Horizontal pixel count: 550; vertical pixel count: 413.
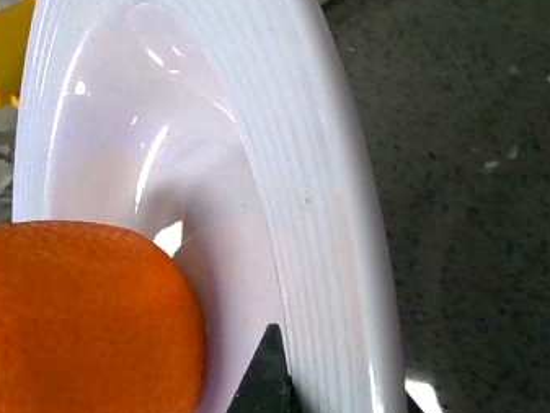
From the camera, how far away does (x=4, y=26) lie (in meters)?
0.474

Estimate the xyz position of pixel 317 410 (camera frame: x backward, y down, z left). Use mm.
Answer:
(-78, 24, -5)

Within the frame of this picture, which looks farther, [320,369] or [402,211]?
[402,211]

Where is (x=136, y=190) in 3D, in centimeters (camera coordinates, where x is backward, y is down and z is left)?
(-20.0, -0.5, 4.3)

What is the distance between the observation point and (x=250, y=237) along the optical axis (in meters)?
0.145

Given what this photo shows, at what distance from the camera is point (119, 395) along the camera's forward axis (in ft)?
0.463

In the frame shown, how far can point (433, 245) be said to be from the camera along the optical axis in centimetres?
19.7

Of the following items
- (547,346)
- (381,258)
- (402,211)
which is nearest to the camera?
(381,258)

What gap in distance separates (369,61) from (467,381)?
0.357 ft

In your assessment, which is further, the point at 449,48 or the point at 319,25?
the point at 449,48

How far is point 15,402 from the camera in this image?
12.8cm

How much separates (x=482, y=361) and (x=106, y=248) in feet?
0.345

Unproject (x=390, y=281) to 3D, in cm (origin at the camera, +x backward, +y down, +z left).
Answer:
(-6.8, 0.8, -1.2)

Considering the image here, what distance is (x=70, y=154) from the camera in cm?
20.6

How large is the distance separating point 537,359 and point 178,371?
8.9cm

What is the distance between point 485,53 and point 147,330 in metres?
0.117

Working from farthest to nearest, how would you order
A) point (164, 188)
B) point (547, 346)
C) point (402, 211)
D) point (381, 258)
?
point (402, 211) > point (164, 188) > point (547, 346) > point (381, 258)

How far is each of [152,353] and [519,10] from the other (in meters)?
0.127

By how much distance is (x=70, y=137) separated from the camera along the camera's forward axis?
203 millimetres

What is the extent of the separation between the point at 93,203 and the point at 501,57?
0.131 m

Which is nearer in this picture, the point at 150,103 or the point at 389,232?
the point at 150,103

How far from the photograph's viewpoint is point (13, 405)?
127 millimetres

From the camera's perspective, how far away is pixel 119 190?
20.5 cm
